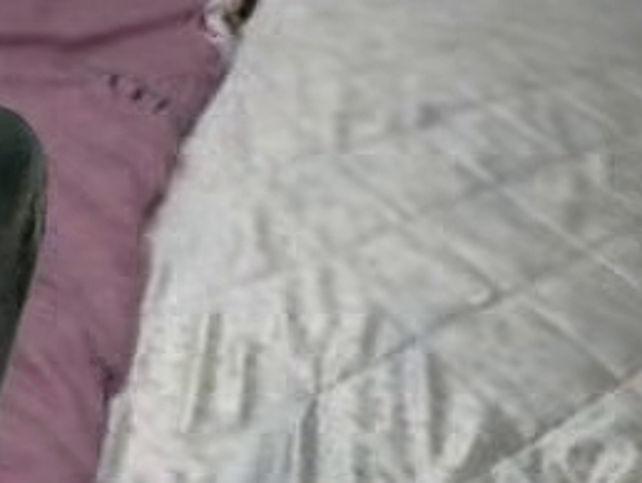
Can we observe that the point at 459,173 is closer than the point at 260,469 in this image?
No

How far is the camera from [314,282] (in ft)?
2.263

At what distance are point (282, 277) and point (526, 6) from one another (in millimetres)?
592

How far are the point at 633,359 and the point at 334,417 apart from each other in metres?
0.230

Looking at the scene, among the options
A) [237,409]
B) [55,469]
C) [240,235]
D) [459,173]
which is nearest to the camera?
[55,469]

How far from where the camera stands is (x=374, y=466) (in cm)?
58.7

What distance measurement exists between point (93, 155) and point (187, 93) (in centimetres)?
13.8

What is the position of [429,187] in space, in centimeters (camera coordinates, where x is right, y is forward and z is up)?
(8.5, 80.6, 4.4)

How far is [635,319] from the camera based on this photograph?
0.741 metres

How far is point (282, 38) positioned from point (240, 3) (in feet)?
0.169

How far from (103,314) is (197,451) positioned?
95 millimetres

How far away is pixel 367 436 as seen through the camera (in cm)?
60.1

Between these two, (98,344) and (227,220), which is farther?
(227,220)

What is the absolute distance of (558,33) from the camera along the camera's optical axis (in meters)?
1.090

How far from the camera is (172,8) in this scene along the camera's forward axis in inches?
34.22

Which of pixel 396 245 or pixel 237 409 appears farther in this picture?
pixel 396 245

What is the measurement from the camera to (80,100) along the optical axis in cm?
73.5

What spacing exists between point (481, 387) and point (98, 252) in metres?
0.254

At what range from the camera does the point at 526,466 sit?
0.614 m

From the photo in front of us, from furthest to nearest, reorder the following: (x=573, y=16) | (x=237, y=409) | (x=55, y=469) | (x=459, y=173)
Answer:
(x=573, y=16) → (x=459, y=173) → (x=237, y=409) → (x=55, y=469)

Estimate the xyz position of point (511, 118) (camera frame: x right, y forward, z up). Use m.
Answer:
(0.173, 0.919, 0.113)

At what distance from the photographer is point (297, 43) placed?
934mm

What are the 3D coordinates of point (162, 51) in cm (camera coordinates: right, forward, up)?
(-13.1, 82.0, 15.8)
